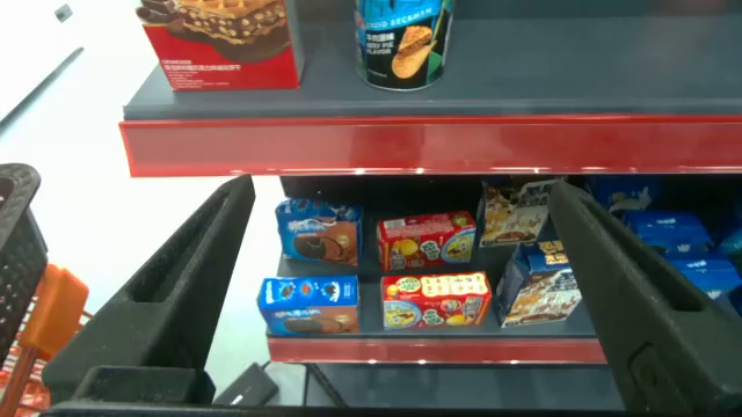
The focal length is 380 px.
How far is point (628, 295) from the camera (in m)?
0.088
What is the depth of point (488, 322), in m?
0.578
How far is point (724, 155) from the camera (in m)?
0.255
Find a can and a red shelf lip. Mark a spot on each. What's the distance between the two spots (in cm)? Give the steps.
Can: pixel (402, 27), depth: about 23.7 cm
Red shelf lip: pixel (560, 144), depth: about 25.8 cm
Offset in the image plane: about 13.0 cm
Depth offset = 25.8 - 23.7 = 2.1 cm
Straight-line distance = sqrt(offset in the image plane^2 + depth offset^2) = sqrt(13.0^2 + 2.1^2) = 13.2 cm
